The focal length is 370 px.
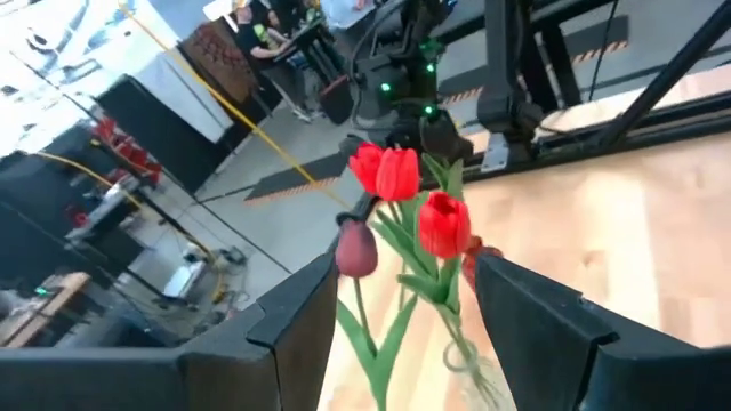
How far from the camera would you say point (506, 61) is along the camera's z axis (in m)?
0.618

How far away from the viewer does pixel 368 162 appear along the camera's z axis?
1.085 ft

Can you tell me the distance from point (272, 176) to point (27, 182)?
7.563 feet

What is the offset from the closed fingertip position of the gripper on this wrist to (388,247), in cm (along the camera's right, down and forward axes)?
(3.2, 5.9, 66.2)

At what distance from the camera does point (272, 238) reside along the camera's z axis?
321.6cm

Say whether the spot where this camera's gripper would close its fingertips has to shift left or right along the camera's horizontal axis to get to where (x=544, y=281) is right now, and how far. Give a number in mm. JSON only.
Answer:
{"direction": "right", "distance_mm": 29}

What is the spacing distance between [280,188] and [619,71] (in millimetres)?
3083

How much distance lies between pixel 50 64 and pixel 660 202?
6.341 meters

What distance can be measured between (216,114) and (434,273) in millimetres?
6134

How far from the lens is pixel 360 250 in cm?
28.8

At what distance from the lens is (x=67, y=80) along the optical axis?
4.750m

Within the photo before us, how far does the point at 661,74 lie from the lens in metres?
0.518

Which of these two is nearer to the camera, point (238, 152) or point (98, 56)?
point (98, 56)

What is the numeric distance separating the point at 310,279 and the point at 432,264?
0.223 m

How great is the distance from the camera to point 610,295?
1.499ft

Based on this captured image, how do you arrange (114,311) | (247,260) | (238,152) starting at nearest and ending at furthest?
(114,311)
(247,260)
(238,152)

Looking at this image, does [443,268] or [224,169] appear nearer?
[443,268]

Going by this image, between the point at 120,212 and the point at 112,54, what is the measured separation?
139.31 inches

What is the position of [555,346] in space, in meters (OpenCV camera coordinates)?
(0.034, 0.025, 0.067)

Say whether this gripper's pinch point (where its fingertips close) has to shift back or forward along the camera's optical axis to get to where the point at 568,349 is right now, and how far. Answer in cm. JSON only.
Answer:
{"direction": "back", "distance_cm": 4.6}

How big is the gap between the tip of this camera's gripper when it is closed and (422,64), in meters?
0.437

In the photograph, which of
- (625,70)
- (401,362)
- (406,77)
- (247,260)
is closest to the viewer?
(406,77)

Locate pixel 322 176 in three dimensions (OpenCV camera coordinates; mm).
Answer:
(-444, -320, 3603)

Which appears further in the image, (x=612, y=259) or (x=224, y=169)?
(x=224, y=169)

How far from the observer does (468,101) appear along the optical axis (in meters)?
2.969

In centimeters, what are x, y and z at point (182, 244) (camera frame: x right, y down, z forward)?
(-167.9, 32.0, 332.3)

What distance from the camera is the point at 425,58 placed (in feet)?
1.605
